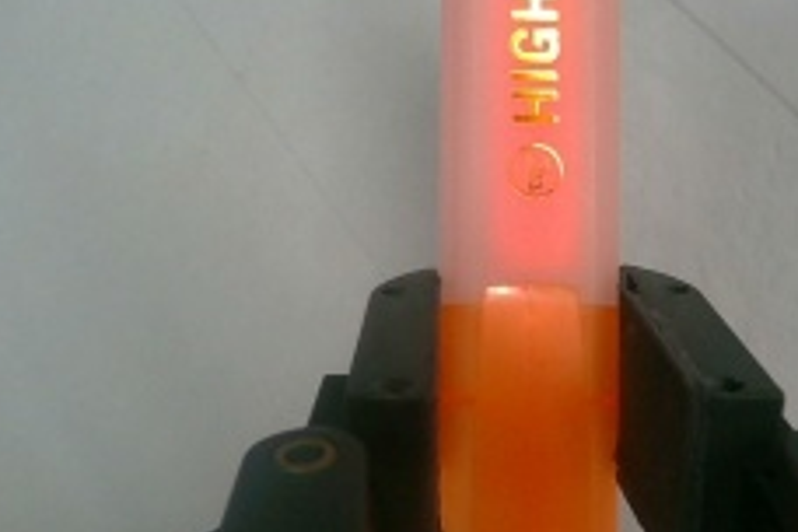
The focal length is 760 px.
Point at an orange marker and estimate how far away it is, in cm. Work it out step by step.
Pixel: (526, 369)
Endpoints: (444, 238), (615, 240)
Apparent size = √((615 - 444)² + (240 - 238)²) = 171 px
Real size ≈ 1.9 cm
Depth = focal length × real size / apparent size = 760 × 1.9 / 171 = 8.4 cm
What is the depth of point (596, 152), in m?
0.082
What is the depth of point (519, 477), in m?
0.082
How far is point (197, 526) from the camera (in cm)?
15.9
